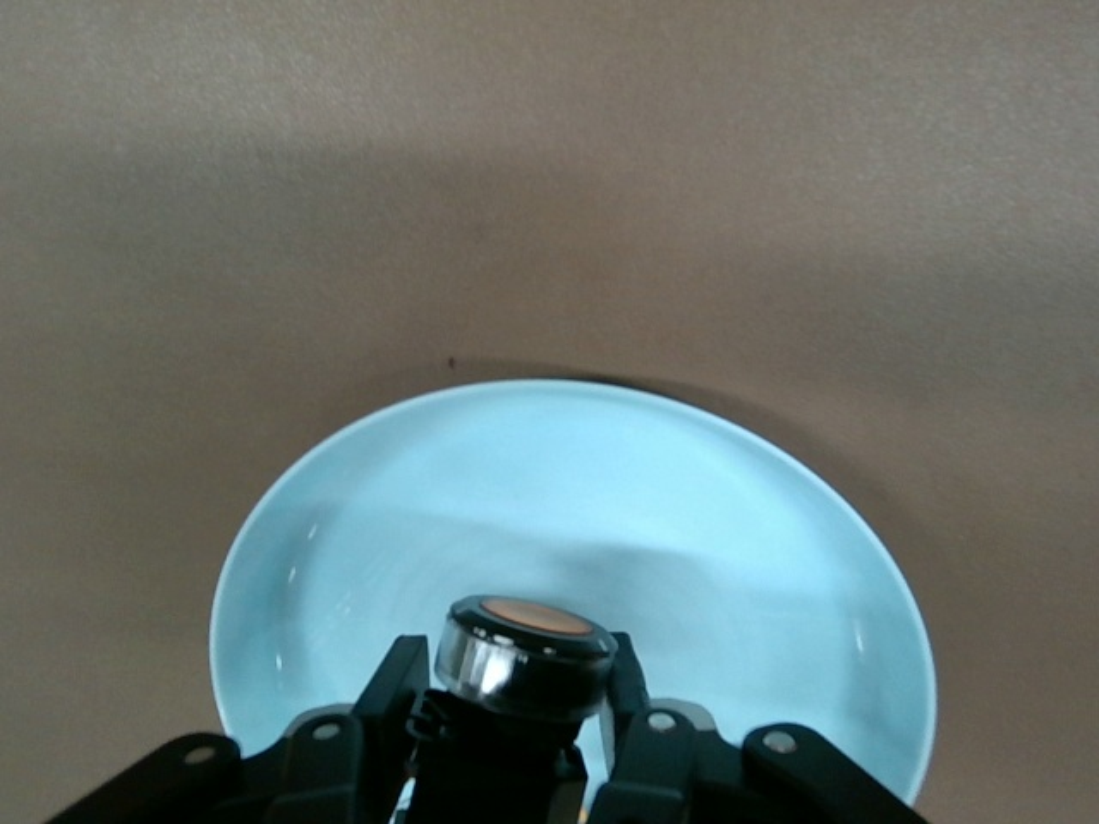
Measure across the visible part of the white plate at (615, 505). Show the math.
True size ≈ 16.4 cm
Edge pixels: (230, 554), (914, 603)
Apparent size = √((914 - 230)² + (603 - 554)²) = 686 px
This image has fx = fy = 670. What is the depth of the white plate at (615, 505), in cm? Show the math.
Depth = focal length × true size / apparent size = 670 × 16.4 / 686 = 16.0 cm
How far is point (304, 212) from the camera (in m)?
0.15
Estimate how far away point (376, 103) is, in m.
0.14
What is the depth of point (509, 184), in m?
0.14
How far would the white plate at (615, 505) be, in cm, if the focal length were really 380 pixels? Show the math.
Depth = focal length × true size / apparent size = 380 × 16.4 / 686 = 9.1 cm
